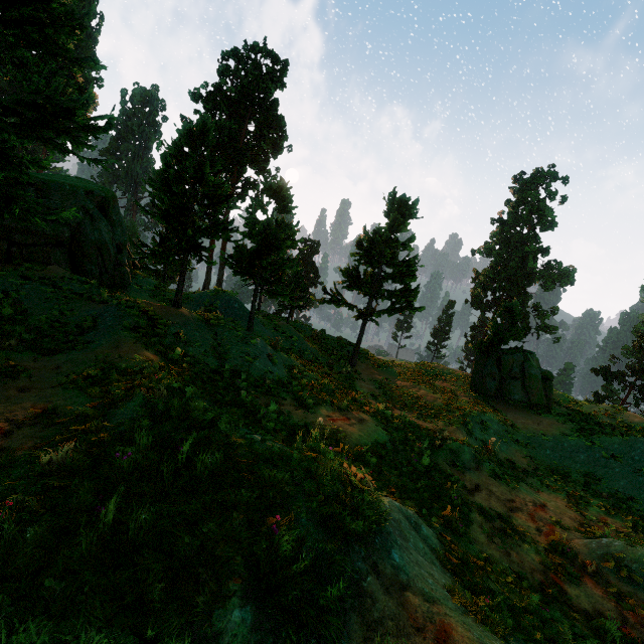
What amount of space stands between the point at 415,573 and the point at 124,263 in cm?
1686

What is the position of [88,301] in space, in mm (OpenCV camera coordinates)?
(-7941, -700, 10930)

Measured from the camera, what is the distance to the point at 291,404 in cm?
1028

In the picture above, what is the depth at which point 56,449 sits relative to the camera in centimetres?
416

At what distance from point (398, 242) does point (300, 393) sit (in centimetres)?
1228

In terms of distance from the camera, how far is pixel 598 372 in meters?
47.1

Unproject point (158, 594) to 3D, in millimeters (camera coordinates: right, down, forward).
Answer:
(-1273, 2118, 2506)

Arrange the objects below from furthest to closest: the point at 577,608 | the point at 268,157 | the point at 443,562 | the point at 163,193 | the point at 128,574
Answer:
the point at 268,157 → the point at 163,193 → the point at 577,608 → the point at 443,562 → the point at 128,574

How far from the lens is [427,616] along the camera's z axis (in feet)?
10.8

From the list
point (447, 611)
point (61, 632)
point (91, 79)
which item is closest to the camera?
point (61, 632)

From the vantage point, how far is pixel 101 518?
2.93 m

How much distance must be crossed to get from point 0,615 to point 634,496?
19387 millimetres

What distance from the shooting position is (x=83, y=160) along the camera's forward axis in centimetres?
767

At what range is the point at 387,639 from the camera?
2918 mm

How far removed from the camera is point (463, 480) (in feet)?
35.5

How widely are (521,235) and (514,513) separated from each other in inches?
2178

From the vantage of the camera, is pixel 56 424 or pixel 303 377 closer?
pixel 56 424

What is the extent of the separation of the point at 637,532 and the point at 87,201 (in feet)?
79.8

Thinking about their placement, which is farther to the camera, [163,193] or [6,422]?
[163,193]

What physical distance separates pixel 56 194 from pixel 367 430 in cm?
1484

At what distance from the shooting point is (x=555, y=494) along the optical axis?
12.9m

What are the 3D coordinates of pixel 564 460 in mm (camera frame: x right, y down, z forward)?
(11902, 6805, 15836)

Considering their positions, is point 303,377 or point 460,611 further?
point 303,377
